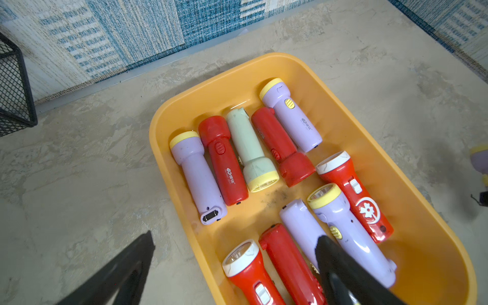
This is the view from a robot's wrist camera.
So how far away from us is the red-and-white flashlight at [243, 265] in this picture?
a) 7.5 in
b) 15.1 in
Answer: a)
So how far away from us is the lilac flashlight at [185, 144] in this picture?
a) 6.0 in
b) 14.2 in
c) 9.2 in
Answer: c)
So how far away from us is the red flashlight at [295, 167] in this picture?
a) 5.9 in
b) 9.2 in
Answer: b)
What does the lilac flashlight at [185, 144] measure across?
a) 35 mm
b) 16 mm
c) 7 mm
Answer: a)
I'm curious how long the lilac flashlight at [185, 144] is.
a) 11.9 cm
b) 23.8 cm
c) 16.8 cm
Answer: a)
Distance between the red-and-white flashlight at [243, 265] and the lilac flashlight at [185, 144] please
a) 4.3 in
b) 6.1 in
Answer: b)
